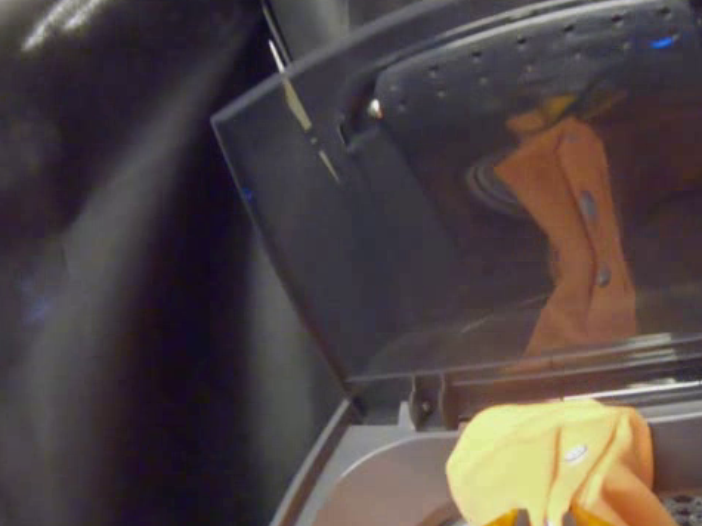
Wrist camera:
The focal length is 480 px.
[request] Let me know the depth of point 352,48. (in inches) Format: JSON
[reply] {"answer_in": 8.7}
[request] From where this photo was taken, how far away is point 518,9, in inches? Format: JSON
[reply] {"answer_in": 6.9}
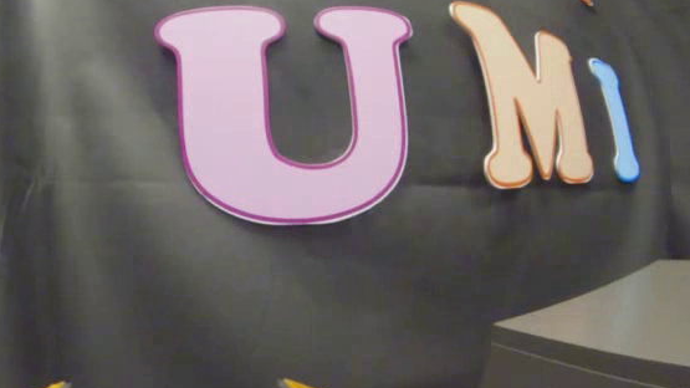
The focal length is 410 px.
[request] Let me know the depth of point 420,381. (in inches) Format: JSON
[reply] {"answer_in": 15.5}
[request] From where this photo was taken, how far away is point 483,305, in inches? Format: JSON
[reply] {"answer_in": 16.7}
